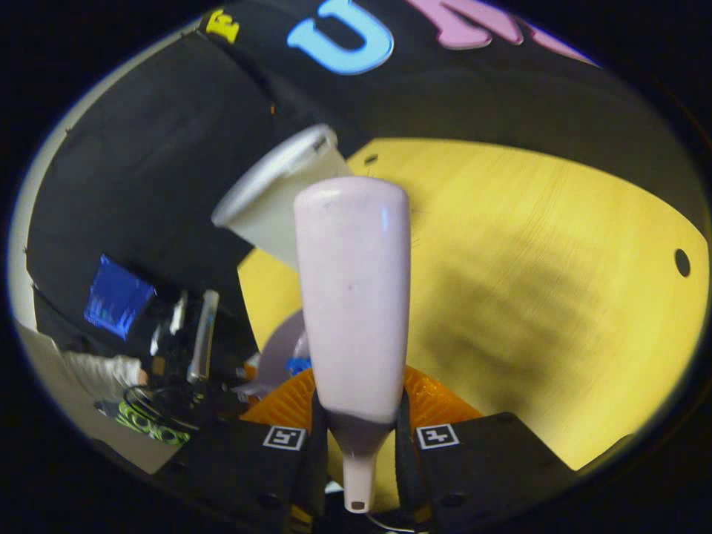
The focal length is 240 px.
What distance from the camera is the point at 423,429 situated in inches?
2.53

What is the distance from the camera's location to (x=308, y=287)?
7.8 cm

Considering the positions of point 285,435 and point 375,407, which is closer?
point 285,435

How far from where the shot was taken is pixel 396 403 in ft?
0.286

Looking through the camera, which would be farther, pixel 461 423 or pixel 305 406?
pixel 305 406

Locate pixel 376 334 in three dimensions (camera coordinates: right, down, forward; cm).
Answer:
(0.7, 2.6, 7.7)

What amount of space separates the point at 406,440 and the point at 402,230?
8.8 centimetres

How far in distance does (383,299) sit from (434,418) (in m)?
0.066

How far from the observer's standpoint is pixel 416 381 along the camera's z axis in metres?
0.107

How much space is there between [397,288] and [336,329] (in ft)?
0.086

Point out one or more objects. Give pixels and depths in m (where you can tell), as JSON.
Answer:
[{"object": "sleeve", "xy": [102, 371]}, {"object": "small broom", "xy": [354, 297], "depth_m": 0.075}]

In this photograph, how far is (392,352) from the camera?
80mm

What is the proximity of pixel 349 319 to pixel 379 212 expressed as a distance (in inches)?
1.57

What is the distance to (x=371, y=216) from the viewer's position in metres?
0.071

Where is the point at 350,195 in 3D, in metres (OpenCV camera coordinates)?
(-0.002, -0.025, 0.069)

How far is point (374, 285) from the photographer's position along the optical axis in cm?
7.5

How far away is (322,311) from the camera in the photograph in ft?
0.255
